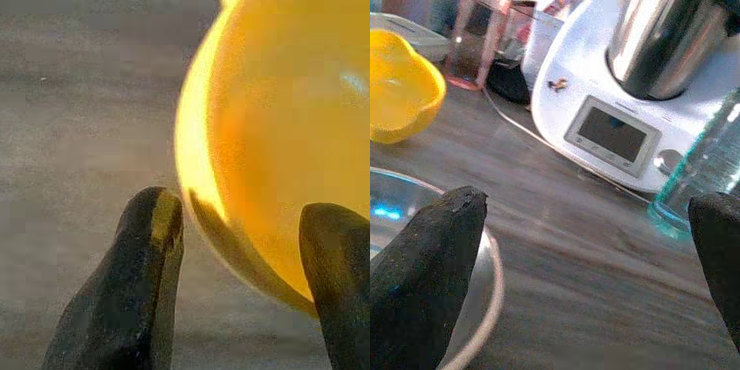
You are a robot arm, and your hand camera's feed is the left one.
Estimate the true distance between the bowl located at x=361, y=137 and the surface at x=57, y=47. [m] Number only.
0.128
Depth estimate for the surface at x=333, y=104, please. [m] Number only.
0.157
What's the length of the vector from the surface at x=60, y=136 to the surface at x=0, y=142 (m)? Number only.
0.019
Tell me how far into the scene the bowl located at x=361, y=137 sits, measured from the camera. [m] Number only.
0.156
